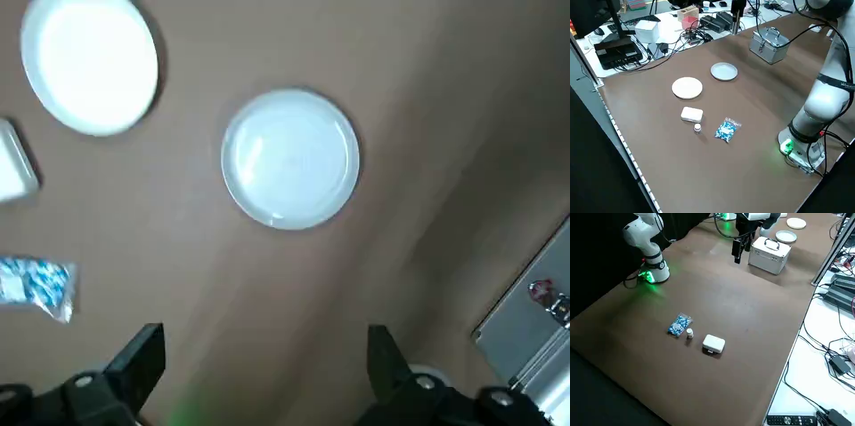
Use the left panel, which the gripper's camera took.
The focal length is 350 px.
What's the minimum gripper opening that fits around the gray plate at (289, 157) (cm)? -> 18.6 centimetres, roughly.
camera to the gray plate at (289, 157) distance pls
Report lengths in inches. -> Estimated at 18.6 inches.
